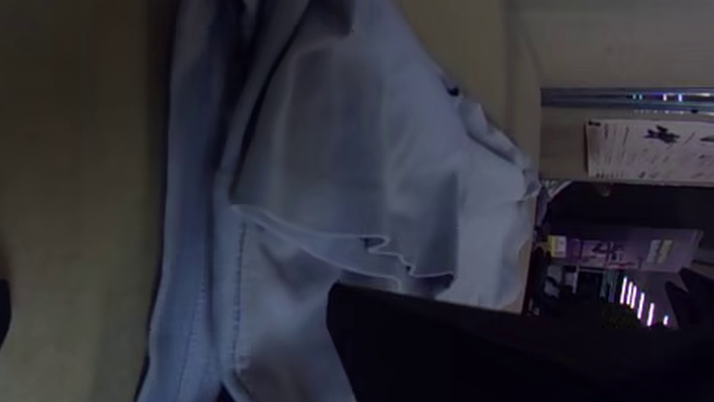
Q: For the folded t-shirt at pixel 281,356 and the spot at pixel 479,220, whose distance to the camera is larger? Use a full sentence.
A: Given the folded t-shirt at pixel 281,356 and the spot at pixel 479,220, the farther one from the lens is the spot at pixel 479,220.
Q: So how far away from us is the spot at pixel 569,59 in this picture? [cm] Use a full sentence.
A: In camera coordinates, the spot at pixel 569,59 has a depth of 88.8 centimeters.
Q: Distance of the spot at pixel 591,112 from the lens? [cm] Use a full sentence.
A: From the lens, the spot at pixel 591,112 is about 114.1 centimeters away.
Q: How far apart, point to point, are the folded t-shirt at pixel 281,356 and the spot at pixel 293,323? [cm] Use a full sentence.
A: The real-world distance between the folded t-shirt at pixel 281,356 and the spot at pixel 293,323 is approximately 1.1 centimeters.
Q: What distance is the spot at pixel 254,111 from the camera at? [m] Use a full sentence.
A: The range from the camera to the spot at pixel 254,111 is 0.141 meters.
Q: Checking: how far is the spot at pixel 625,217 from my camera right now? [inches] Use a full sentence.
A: From the lens, the spot at pixel 625,217 is about 137.4 inches away.
